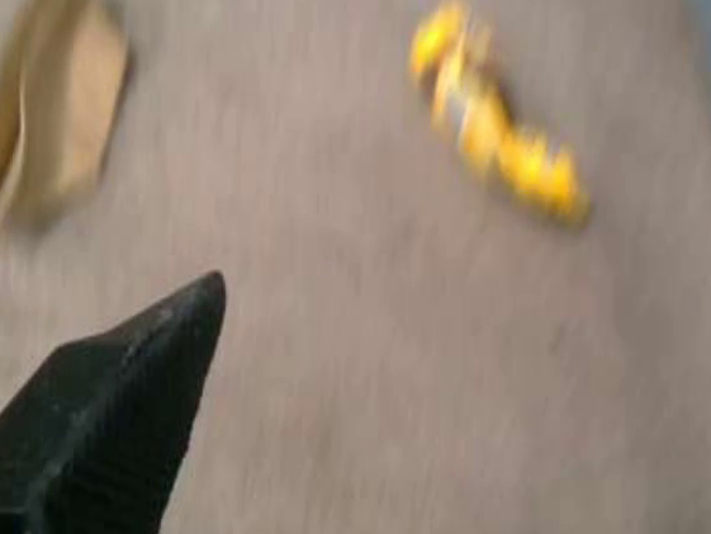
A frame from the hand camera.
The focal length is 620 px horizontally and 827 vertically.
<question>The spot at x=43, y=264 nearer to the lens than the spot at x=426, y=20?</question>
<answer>yes</answer>
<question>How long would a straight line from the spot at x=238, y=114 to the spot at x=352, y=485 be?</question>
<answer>around 0.277 m</answer>
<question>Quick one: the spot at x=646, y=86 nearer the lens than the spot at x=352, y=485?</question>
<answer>no</answer>
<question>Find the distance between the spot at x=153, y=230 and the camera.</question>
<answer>around 0.505 m</answer>
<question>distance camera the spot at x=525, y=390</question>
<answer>around 0.423 m</answer>
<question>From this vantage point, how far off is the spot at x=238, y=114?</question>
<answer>around 0.558 m</answer>
